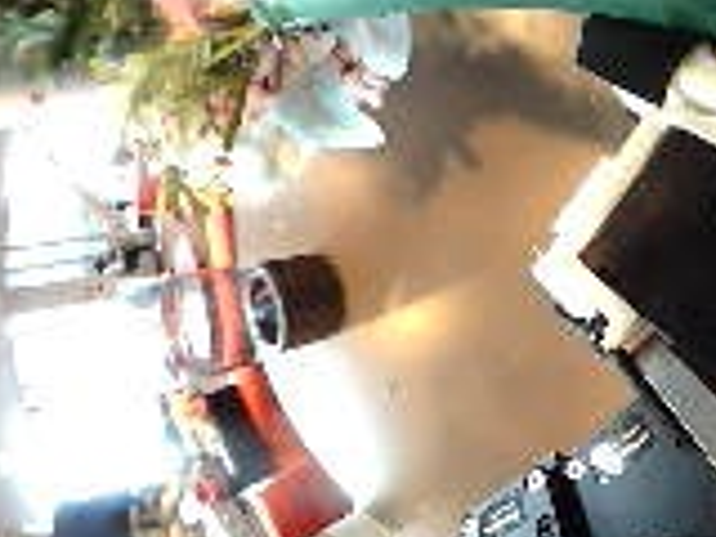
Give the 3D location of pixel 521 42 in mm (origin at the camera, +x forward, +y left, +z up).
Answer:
(219, -124, 186)

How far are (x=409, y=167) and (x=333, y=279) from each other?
0.591 feet

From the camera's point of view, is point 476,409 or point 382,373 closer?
point 476,409

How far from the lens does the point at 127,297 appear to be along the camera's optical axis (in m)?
0.325

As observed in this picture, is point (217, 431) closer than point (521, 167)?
No

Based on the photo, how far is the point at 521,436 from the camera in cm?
27.1

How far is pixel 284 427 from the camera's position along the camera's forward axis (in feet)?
4.039

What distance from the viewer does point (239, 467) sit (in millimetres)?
1099

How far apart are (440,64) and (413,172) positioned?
0.356ft

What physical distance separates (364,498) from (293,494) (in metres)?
1.279

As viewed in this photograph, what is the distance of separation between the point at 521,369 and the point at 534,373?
0.042ft

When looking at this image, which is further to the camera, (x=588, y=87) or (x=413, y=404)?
(x=413, y=404)

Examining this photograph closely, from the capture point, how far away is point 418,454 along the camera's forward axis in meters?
0.383

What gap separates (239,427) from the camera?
3.957 feet

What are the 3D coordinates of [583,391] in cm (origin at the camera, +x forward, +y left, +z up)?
(22.1, -17.5, -10.2)

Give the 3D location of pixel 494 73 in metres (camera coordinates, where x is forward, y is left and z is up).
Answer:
(0.243, -0.108, 0.166)

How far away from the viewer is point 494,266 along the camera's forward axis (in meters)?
0.272

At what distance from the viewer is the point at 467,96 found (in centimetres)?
26.7

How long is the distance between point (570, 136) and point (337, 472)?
1.981 ft

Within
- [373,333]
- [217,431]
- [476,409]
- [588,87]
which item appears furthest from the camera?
[217,431]

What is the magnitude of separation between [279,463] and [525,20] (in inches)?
55.32

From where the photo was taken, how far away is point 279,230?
55.3cm

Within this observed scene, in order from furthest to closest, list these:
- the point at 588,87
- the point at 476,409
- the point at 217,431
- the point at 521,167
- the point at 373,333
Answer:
the point at 217,431 > the point at 373,333 > the point at 476,409 > the point at 521,167 > the point at 588,87
